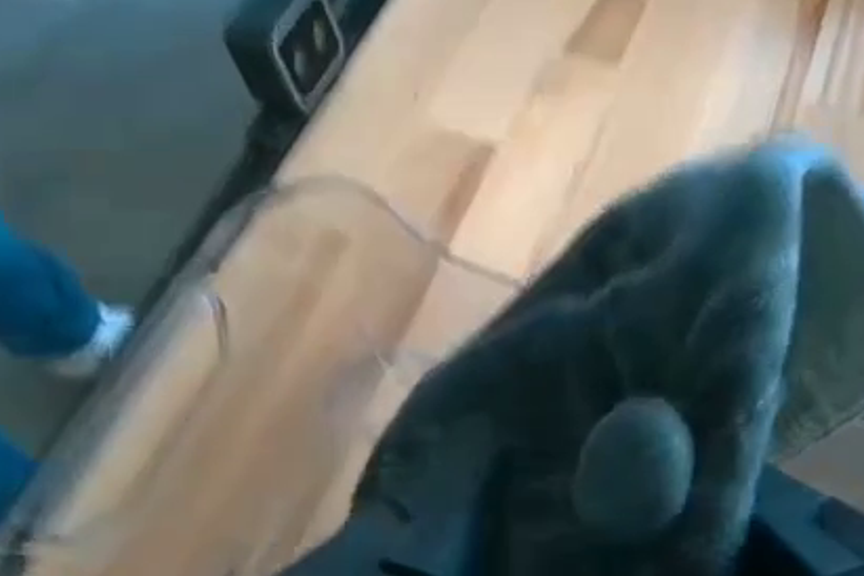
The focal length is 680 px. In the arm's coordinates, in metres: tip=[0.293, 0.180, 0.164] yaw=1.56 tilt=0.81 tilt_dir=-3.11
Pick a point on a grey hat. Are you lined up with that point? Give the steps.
Grey hat: pixel (661, 425)
Where the gripper would land if lowered straight down: (585, 434)
Gap right in the image ≈ 0.008 m
Gap up in the image ≈ -0.007 m
Image right, in the arm's axes = (cos(yaw), sin(yaw)) = (cos(1.56), sin(1.56)) = (0.011, 1.000)
Image up, in the arm's axes = (-sin(yaw), cos(yaw)) = (-1.000, 0.011)
Move = gap right × image right + gap up × image up = 0.008 × (0.011, 1.000) + (-0.007) × (-1.000, 0.011) = (0.007, 0.008) m
Goal = tip + move = (0.293, 0.180) + (0.007, 0.008) = (0.300, 0.188) m
Distance to move = √(0.007² + 0.008²) = 0.011 m
Lined up (within 0.02 m)? 0.011 < 0.02, so yes
